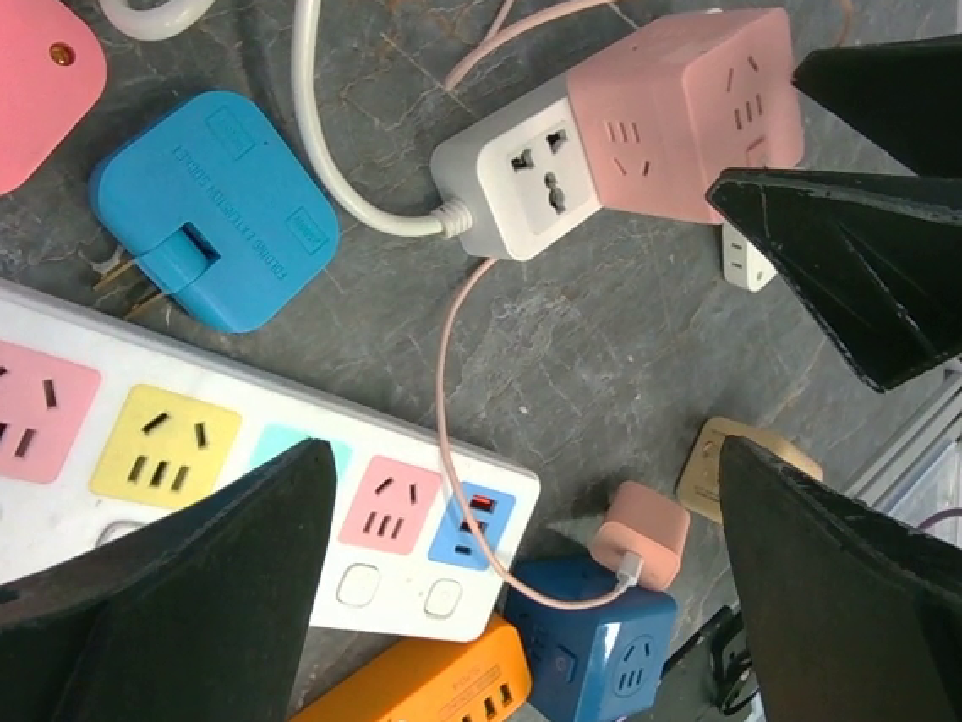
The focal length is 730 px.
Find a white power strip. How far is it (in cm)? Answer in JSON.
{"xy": [21, 425], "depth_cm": 19.0}
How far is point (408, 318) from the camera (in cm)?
29.4
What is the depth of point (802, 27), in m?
0.424
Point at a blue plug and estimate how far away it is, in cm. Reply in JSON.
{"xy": [208, 203], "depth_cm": 22.0}
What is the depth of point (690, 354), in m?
0.420
